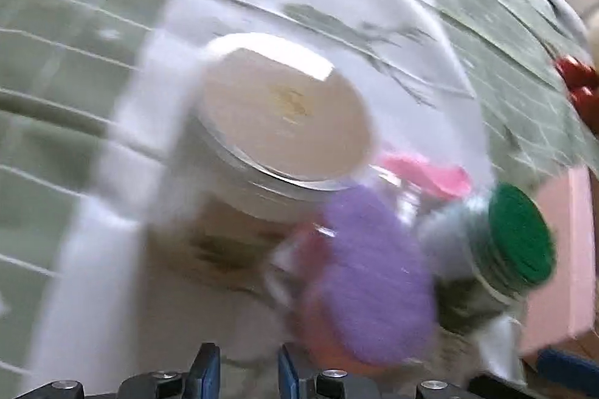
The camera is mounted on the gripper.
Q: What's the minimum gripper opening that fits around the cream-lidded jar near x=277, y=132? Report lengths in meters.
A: approx. 0.061 m
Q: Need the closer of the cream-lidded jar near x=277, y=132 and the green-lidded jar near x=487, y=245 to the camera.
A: the cream-lidded jar
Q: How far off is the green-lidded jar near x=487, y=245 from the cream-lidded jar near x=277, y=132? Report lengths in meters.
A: approx. 0.140 m
